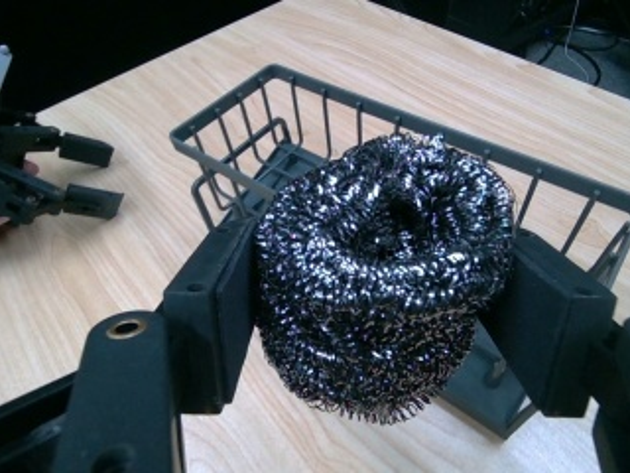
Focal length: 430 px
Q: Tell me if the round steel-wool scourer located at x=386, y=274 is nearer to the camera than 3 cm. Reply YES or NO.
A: NO
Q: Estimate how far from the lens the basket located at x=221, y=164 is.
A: 22.8 cm
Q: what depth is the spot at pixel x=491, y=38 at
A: 142.2 cm
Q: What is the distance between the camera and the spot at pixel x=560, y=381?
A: 7.2 cm
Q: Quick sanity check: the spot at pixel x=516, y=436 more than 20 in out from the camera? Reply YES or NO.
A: NO
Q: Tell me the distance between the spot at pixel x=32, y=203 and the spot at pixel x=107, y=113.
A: 19.5 cm
